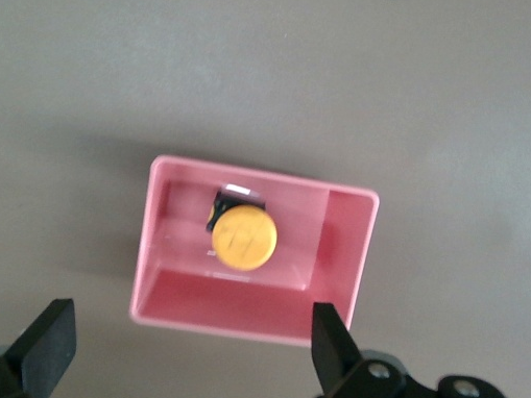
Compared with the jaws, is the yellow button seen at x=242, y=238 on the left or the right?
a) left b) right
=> b
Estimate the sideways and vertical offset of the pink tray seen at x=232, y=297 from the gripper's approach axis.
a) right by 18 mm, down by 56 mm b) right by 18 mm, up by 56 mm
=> a
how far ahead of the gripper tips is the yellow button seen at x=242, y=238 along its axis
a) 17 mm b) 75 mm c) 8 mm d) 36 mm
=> b
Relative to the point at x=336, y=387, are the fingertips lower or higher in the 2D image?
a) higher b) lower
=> a
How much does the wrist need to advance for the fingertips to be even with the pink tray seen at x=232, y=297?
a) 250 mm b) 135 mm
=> b
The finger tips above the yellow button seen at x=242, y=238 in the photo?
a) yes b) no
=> b
